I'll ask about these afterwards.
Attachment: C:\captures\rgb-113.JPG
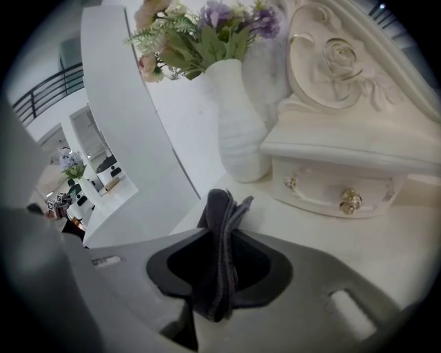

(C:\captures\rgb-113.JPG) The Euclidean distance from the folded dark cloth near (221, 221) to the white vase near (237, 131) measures 12.4 cm.
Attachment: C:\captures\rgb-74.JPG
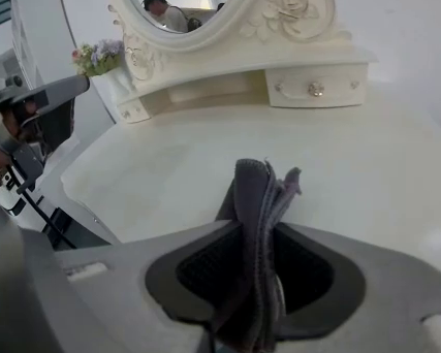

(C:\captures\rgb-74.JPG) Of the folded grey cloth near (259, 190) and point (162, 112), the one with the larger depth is point (162, 112).
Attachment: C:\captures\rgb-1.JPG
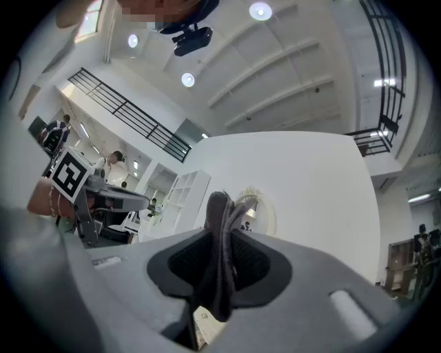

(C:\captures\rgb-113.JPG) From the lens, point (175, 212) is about 53.2 cm away.
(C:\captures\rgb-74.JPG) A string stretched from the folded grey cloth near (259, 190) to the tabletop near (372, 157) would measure 14.7 cm.
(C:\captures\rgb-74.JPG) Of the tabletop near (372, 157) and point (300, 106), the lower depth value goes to the tabletop near (372, 157).
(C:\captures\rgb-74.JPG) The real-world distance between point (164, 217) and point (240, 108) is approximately 24.5 cm.
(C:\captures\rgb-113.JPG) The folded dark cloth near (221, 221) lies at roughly 10.2 cm from the camera.
